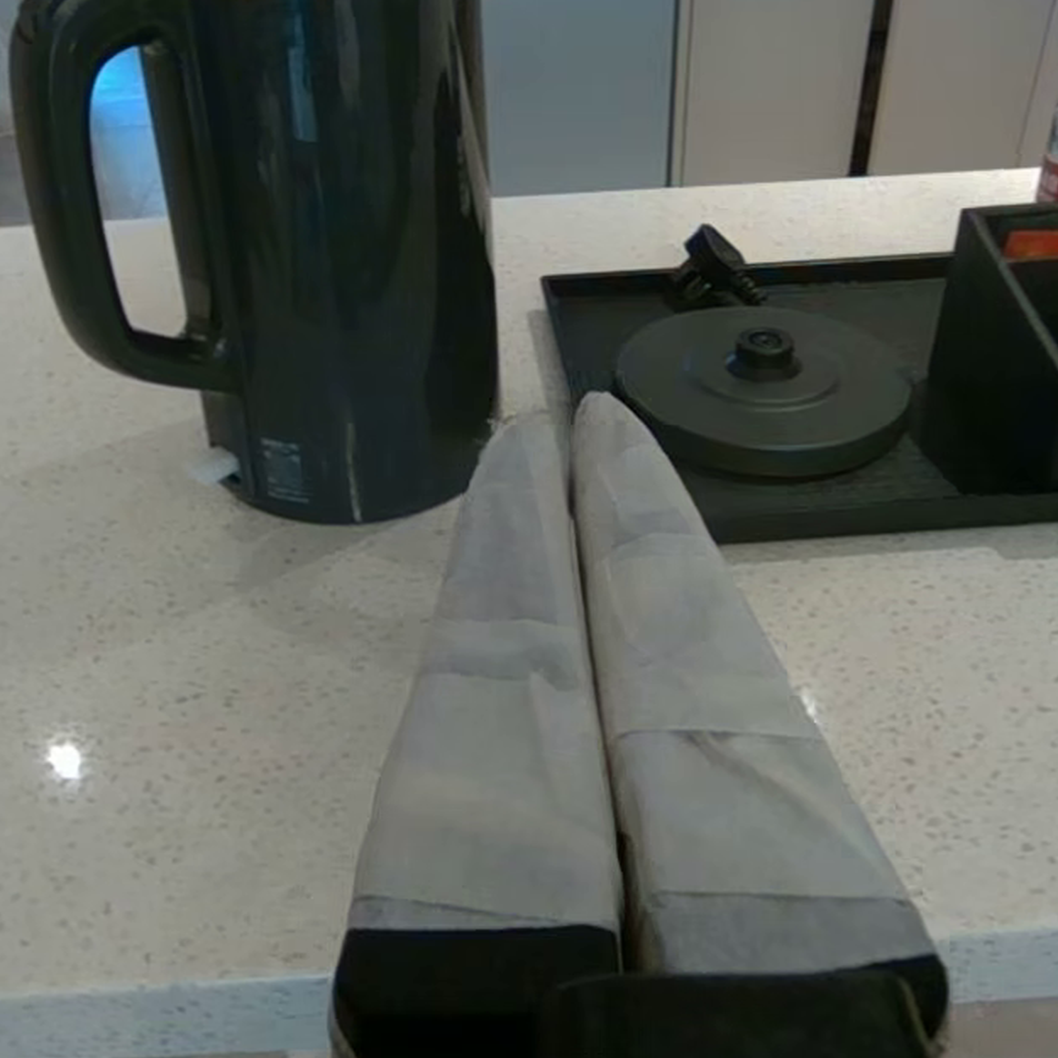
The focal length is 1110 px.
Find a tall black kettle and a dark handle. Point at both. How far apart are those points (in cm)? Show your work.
Tall black kettle: at (293, 16), depth ≈ 36.4 cm
Dark handle: at (97, 12), depth ≈ 35.4 cm
Gap in the image plane ≈ 6.2 cm
Depth gap = 36.4 − 35.4 = 1.0 cm
Distance = √(gap in the image plane² + depth gap²) = √(6.2² + 1.0²) = 6.3 cm
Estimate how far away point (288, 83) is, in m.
0.38
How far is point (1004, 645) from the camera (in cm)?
40.8
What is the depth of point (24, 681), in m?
0.41
